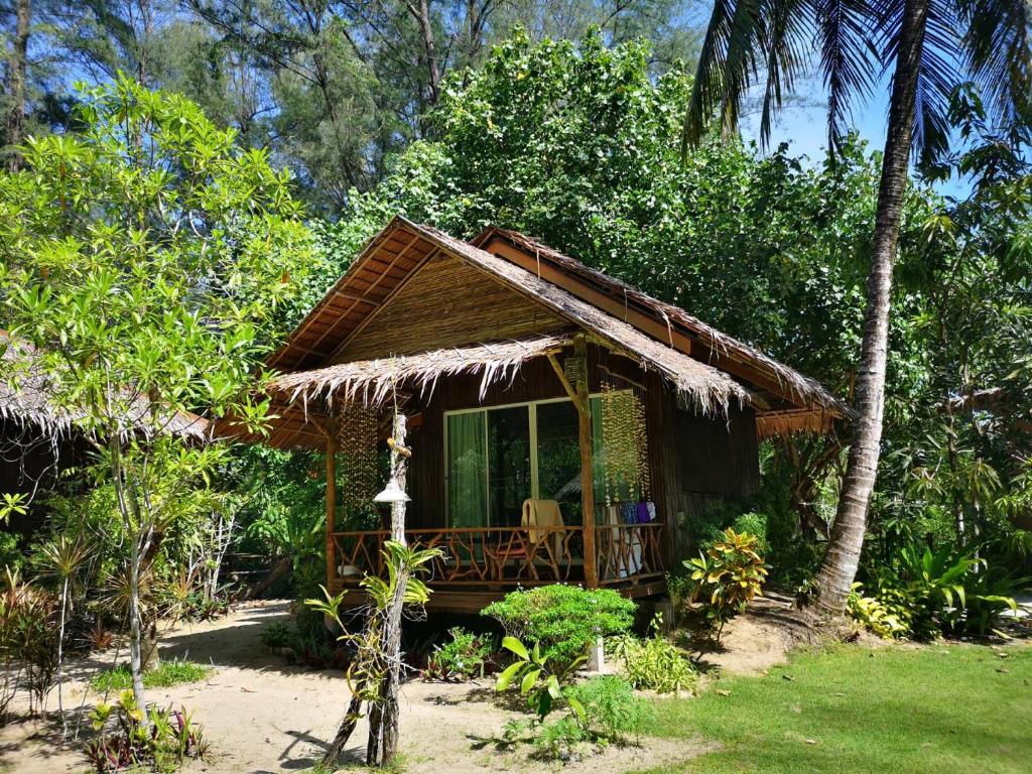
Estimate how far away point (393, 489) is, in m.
5.324
